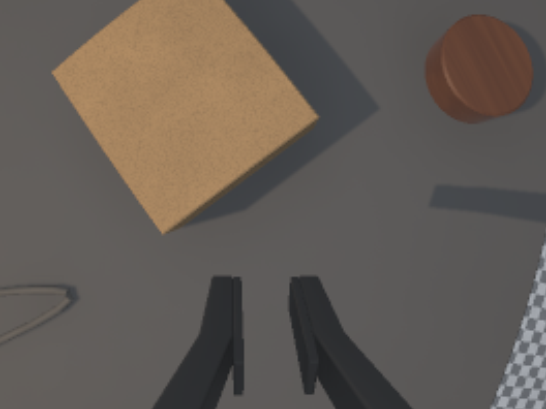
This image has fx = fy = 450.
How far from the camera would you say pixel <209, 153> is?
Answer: 18.5 centimetres
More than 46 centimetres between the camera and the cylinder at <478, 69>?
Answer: No
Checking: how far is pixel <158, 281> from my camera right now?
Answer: 22.4 centimetres
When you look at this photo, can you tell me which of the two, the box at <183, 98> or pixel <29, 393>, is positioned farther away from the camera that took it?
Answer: Pixel <29, 393>
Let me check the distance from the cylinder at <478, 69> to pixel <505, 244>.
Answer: 9.4 centimetres
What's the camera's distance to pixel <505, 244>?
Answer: 22.1 centimetres
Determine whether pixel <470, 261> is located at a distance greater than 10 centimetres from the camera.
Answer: Yes
